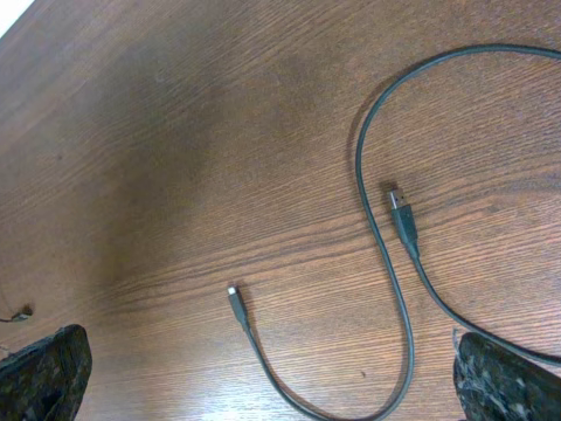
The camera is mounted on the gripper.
Operator: More than 20 cm between the camera and the point at (161, 208)?
Robot: yes
Operator: Q: distance between the point at (524, 352) and the point at (483, 27)? Use cm.
Robot: 21.2
Operator: please estimate depth for the point at (483, 27)
Use cm.
Robot: 24.7
Operator: quick q: the point at (524, 352) farther from cam than the point at (186, 41)?
Robot: no
Operator: how far past the point at (553, 285) is the point at (233, 103), depth-wise
Use cm.
Robot: 10.7
